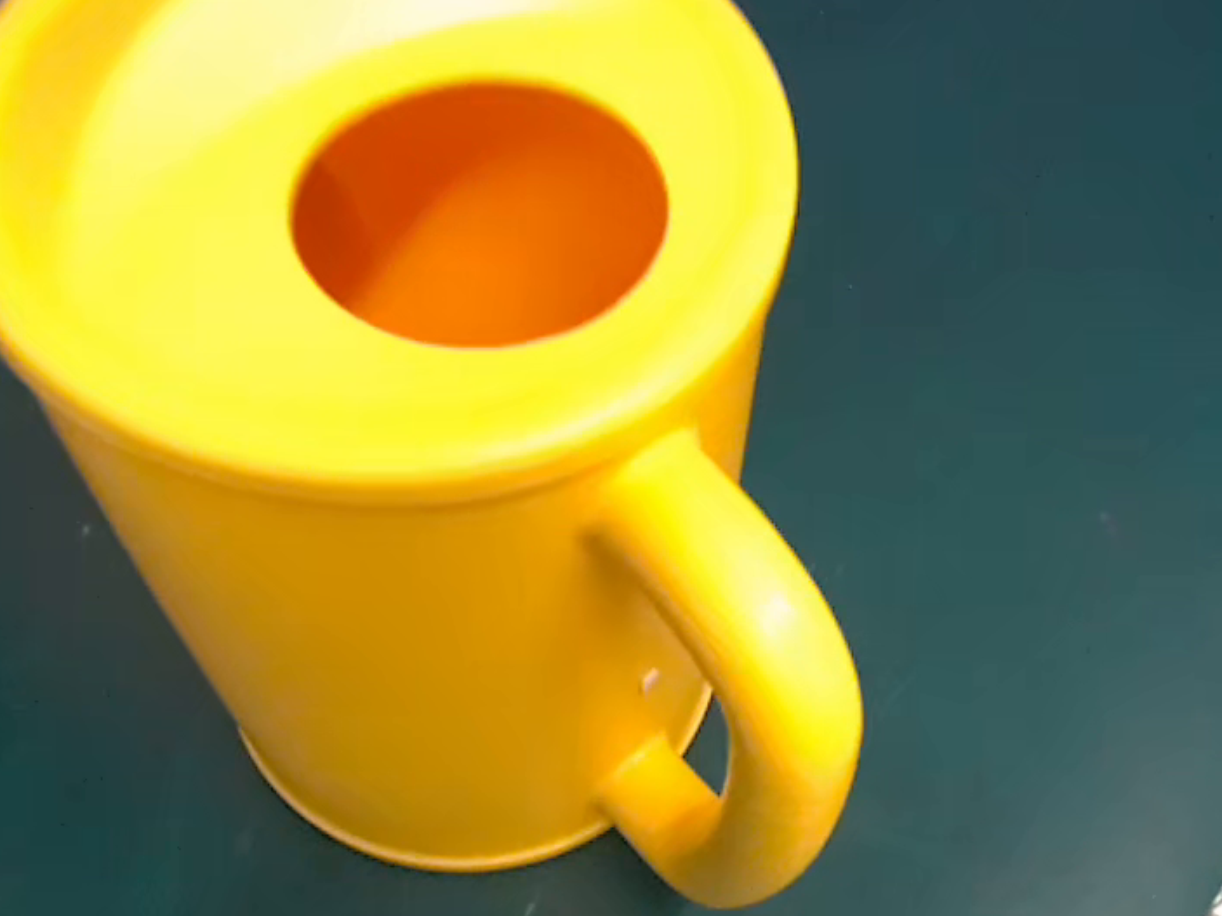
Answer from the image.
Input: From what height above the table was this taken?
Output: Around 21.5 centimeters.
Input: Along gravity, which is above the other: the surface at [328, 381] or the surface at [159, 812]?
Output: The surface at [328, 381].
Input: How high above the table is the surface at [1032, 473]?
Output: Around 0.0 centimeters.
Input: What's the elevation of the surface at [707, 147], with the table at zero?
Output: Around 12.2 centimeters.
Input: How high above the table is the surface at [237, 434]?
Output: Around 11.9 centimeters.
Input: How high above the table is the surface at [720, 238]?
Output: Around 12.1 centimeters.
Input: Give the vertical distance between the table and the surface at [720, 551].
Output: Around 10.8 centimeters.
